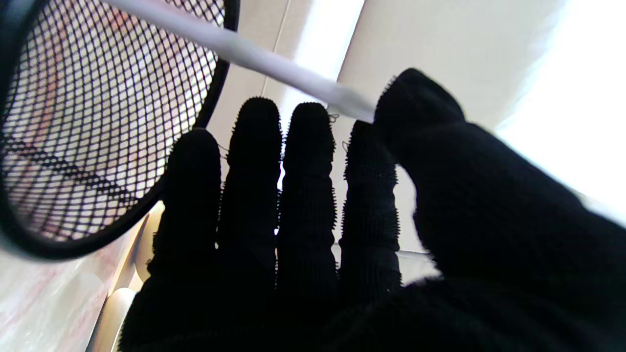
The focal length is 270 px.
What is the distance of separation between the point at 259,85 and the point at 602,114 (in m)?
0.403

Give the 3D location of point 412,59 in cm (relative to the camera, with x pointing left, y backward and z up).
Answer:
(-12.6, -31.0, 13.5)

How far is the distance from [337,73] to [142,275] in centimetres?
37.6

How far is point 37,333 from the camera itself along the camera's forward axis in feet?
0.824

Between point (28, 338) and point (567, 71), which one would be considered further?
point (567, 71)

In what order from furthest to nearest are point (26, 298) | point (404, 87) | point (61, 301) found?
point (61, 301) > point (26, 298) > point (404, 87)

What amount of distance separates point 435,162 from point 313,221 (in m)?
0.049

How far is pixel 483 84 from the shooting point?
1.006 feet

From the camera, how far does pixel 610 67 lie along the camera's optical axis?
0.975 ft

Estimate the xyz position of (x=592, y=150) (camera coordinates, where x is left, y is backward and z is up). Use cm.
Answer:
(-34.1, -30.9, 2.8)

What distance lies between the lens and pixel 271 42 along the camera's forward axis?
315mm

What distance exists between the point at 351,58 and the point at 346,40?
0.022 metres

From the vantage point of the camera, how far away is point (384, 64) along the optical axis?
0.315 m

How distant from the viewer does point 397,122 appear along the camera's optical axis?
0.074 m

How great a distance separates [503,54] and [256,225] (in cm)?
35.0

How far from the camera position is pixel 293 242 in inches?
3.77

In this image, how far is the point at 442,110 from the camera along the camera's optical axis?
0.227 ft

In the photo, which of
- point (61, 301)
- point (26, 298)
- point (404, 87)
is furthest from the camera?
point (61, 301)

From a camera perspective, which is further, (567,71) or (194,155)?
(567,71)

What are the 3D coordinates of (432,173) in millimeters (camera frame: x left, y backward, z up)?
(-29, -61, 0)

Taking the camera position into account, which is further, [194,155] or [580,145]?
[580,145]

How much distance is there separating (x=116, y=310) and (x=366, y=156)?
17.98 inches

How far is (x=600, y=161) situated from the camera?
0.309 m
